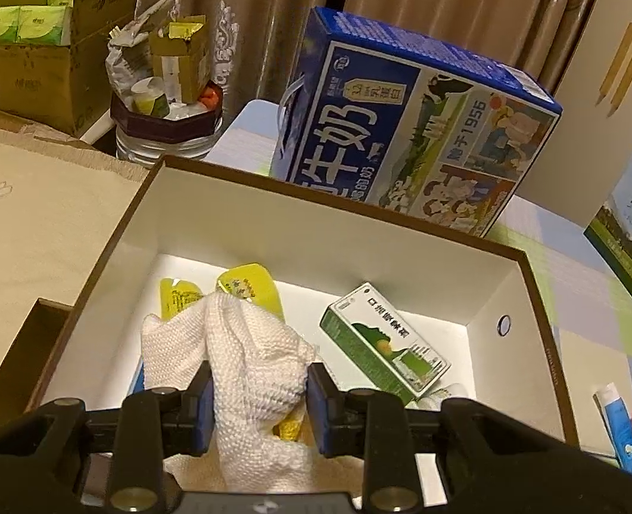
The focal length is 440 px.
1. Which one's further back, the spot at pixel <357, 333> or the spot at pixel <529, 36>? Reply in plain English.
The spot at pixel <529, 36>, by depth.
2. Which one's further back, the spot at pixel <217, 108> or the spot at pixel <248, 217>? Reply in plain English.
The spot at pixel <217, 108>, by depth.
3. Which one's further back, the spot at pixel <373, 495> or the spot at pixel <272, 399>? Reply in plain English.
The spot at pixel <272, 399>, by depth.
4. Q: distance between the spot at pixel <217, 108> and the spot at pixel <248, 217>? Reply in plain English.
Roughly 0.874 meters in a straight line.
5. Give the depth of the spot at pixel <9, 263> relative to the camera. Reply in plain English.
Approximately 0.668 meters.
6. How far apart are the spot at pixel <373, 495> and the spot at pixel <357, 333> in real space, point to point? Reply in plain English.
0.327 meters
